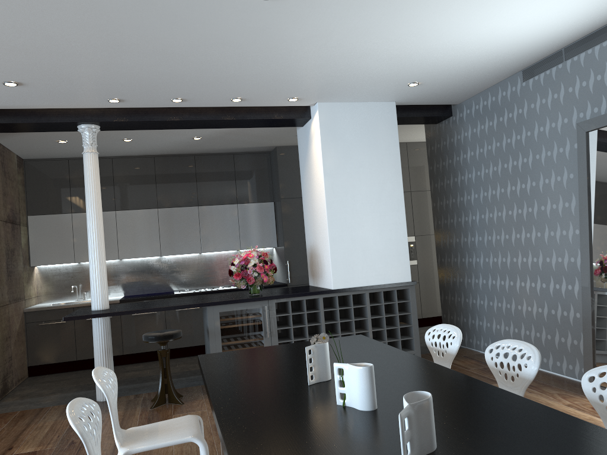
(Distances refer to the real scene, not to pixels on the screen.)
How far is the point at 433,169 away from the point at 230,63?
3608mm

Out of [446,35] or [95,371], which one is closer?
[95,371]

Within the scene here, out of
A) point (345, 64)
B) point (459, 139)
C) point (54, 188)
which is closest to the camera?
point (345, 64)

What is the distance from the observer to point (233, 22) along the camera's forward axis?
143 inches

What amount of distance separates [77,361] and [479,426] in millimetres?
6541

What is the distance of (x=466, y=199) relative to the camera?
6334 millimetres

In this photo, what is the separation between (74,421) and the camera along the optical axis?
6.71ft

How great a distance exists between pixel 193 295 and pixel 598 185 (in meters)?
5.29

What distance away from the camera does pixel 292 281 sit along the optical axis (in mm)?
7905

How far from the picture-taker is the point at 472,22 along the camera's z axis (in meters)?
3.96

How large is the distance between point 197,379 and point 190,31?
3.95 metres

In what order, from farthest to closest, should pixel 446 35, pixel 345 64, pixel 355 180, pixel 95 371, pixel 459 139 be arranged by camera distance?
pixel 459 139 → pixel 355 180 → pixel 345 64 → pixel 446 35 → pixel 95 371

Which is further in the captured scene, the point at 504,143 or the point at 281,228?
the point at 281,228

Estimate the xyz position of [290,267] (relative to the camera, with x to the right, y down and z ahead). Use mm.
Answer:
(-201, 602, 7909)

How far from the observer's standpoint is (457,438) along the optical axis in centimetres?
174

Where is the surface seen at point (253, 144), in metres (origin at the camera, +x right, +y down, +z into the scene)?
(-0.74, -1.22, 7.72)

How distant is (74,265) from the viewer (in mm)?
7900

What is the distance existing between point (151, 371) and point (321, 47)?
461cm

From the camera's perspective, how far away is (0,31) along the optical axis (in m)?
3.49

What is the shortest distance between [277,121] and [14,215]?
12.2 feet

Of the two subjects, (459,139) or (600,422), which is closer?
(600,422)

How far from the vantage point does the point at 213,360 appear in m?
3.38

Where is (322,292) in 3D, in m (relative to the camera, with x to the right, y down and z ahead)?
(0.21, 0.70, 5.66)
